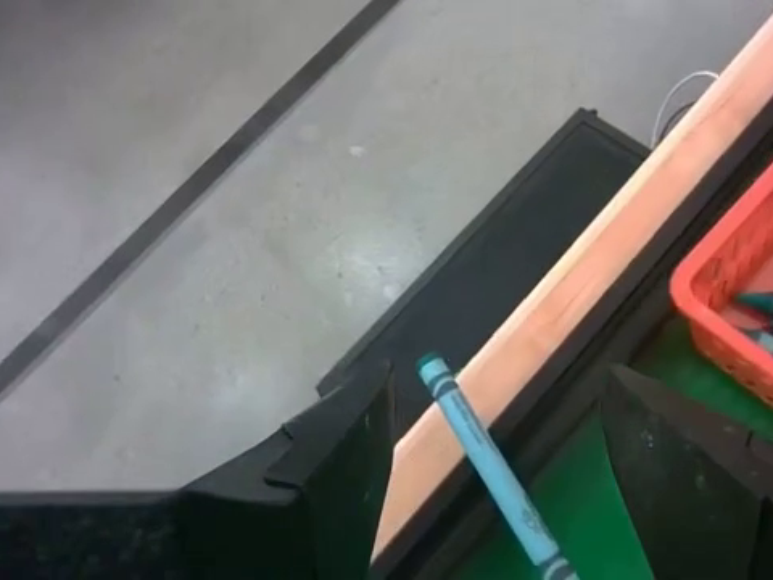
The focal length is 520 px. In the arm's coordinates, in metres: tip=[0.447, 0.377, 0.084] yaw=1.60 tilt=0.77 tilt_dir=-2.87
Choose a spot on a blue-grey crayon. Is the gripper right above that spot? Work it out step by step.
Blue-grey crayon: pixel (506, 490)
Going straight down, the gripper lands at: (528, 427)
Gap right in the picture ≈ -0.007 m
Gap up in the picture ≈ -0.019 m
Picture right, in the arm's axes = (cos(yaw), sin(yaw)) = (cos(1.60), sin(1.60)) = (-0.029, 1.000)
Picture up, in the arm's axes = (-sin(yaw), cos(yaw)) = (-1.000, -0.029)
Move = gap right × picture right + gap up × picture up = -0.007 × (-0.029, 1.000) + (-0.019) × (-1.000, -0.029) = (0.019, -0.006) m
Target = tip + move = (0.447, 0.377) + (0.019, -0.006) = (0.466, 0.371) m
Length of the move = √(0.019² + (-0.006)²) = 0.01992 m
Lined up (within 0.02 m)? 0.01992 < 0.02, so yes
